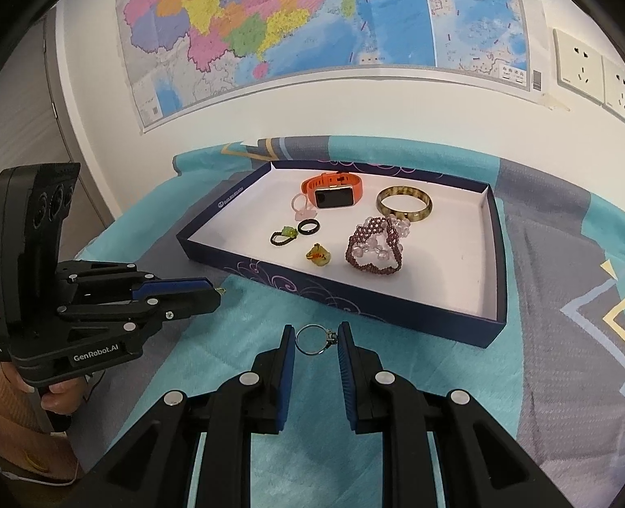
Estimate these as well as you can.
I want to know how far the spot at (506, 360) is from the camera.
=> Looks like 11.6 centimeters.
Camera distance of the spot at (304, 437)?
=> I'd estimate 11.2 centimeters.
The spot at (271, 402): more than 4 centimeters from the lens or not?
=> yes
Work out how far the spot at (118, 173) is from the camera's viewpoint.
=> About 84.0 centimeters.
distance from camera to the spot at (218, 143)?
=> 48.5 centimeters.
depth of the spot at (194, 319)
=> Maybe 19.0 centimeters.
